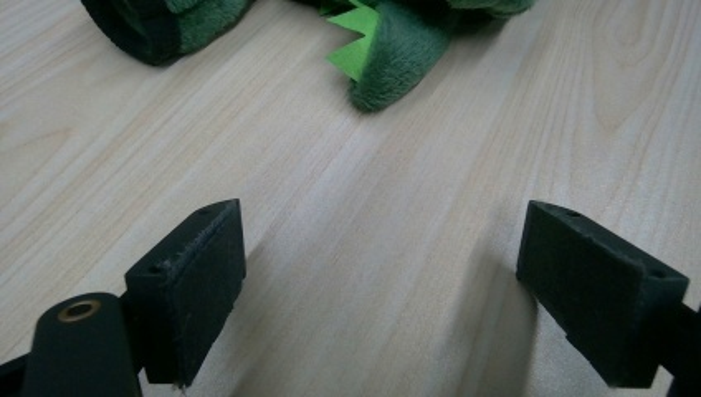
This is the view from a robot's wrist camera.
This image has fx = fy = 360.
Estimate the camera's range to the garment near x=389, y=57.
12.2 cm
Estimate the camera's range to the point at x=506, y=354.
9.3 cm
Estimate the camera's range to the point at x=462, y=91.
13.7 cm
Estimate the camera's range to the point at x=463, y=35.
15.2 cm
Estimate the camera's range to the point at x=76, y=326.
4.9 cm
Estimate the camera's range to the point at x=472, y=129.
12.8 cm
